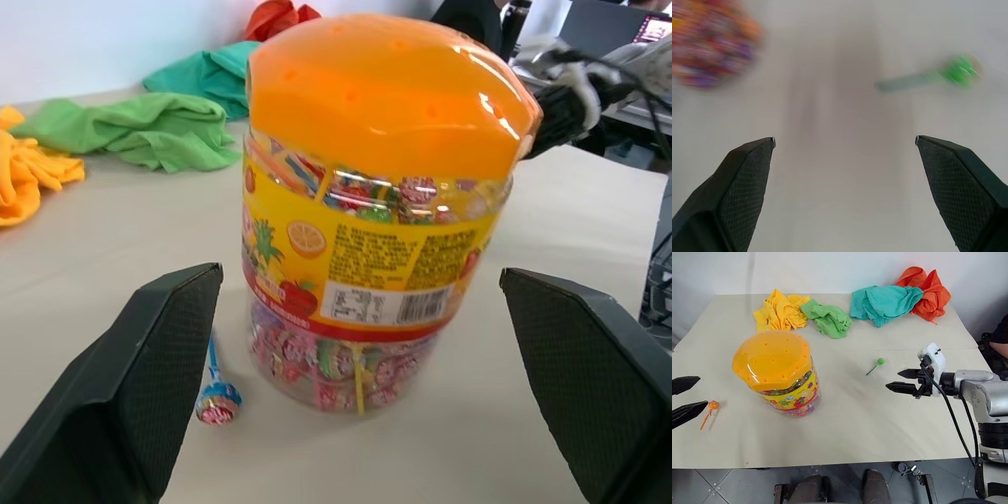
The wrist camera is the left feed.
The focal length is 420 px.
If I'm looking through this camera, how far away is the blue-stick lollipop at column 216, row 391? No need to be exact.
10 in
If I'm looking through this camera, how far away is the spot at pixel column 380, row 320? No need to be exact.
8 in
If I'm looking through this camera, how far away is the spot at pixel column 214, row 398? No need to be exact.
9 in
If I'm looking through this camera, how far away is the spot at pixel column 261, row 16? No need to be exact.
27 in
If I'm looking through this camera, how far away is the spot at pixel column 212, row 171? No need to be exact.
19 in
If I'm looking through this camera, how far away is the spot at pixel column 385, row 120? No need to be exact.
6 in
